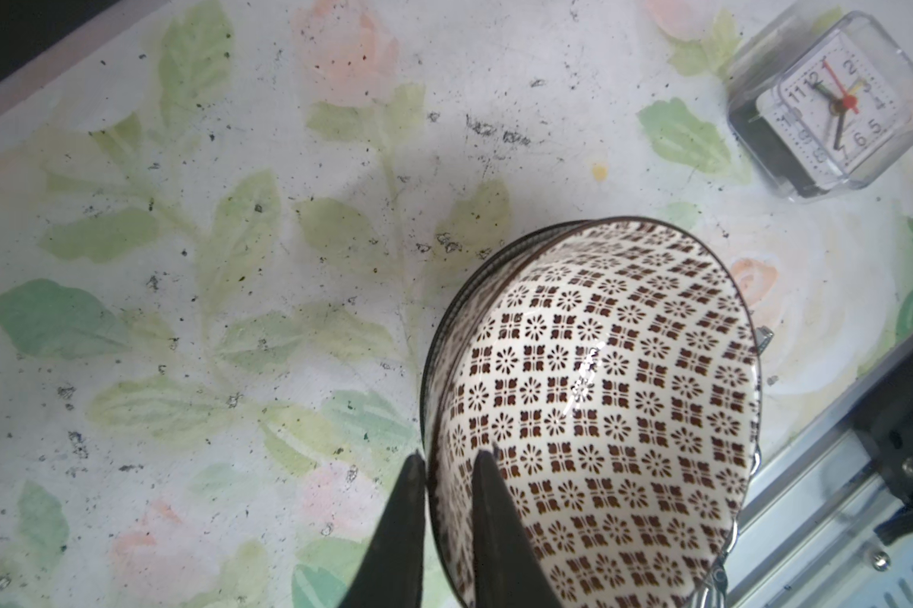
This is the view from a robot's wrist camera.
Report the distance the bowl seen at (593,358) lies ahead of the fingertips along the gripper's heading. No need to be exact. 6 centimeters
Lateral offset direction of the bowl seen at (593,358) relative to the TCP: left or right? Right
Which way must you shift to be aligned with the small clock seen at (835,113): left or right? Right
As seen by the hand camera, should the hand move up or down to line up on the small clock seen at (835,113)? Up
the depth at the small clock seen at (835,113)? No need to be exact. 18 centimeters
